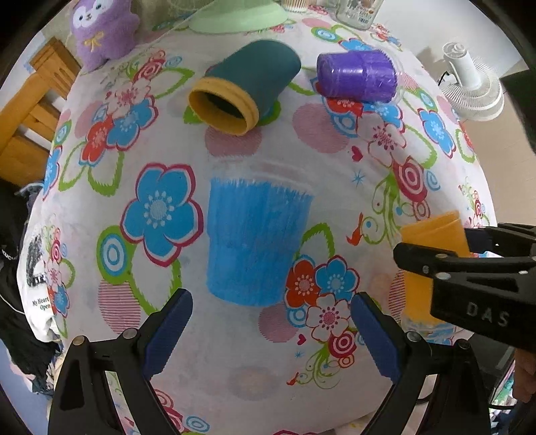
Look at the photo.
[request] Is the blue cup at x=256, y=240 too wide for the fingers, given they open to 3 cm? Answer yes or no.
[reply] yes
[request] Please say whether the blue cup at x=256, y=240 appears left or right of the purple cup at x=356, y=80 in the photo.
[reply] left
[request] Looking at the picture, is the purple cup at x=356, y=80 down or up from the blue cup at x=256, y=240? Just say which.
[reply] up
